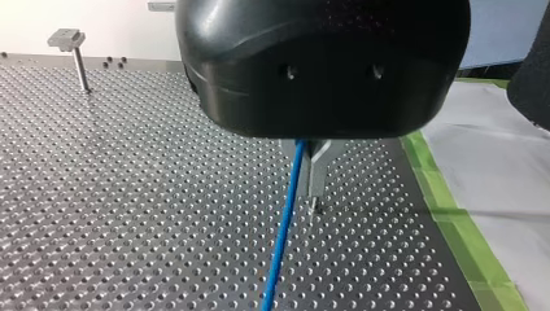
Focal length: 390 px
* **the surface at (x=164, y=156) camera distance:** 57.8cm.
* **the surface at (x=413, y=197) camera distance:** 54.2cm.
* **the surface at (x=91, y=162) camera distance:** 55.4cm.
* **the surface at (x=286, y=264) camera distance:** 43.5cm.
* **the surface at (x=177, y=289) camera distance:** 40.2cm.
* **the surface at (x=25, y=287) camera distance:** 39.0cm.
